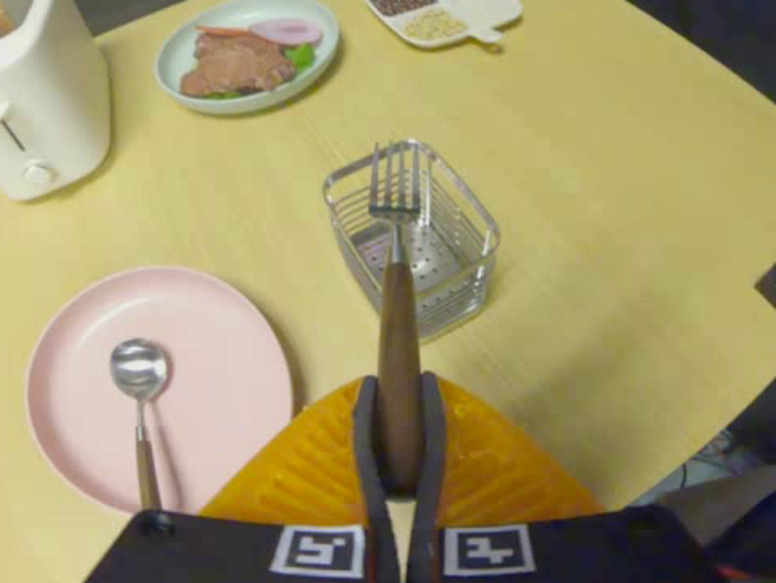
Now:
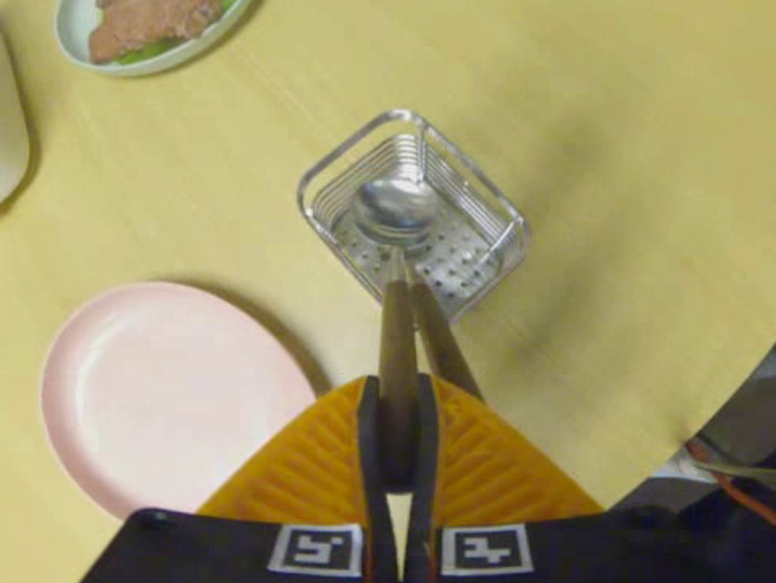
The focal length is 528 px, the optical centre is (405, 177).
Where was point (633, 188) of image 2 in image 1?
[615, 260]
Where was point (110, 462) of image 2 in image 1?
[75, 424]
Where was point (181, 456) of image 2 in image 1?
[145, 426]
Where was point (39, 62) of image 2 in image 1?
[133, 87]
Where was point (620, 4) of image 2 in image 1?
[629, 115]
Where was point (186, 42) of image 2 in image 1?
[261, 93]
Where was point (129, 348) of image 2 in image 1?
[138, 321]
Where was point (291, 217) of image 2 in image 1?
[318, 249]
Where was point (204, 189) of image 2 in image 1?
[245, 211]
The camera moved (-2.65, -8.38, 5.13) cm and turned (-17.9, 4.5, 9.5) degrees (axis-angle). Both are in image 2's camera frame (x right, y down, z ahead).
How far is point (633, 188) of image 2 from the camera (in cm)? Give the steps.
Same point in image 1: (615, 260)
Lens distortion: too large to triangulate
Depth by eye ≈ 35.2 cm
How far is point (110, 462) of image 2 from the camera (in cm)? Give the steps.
Same point in image 1: (75, 424)
Lens distortion: too large to triangulate
Depth by eye ≈ 26.7 cm
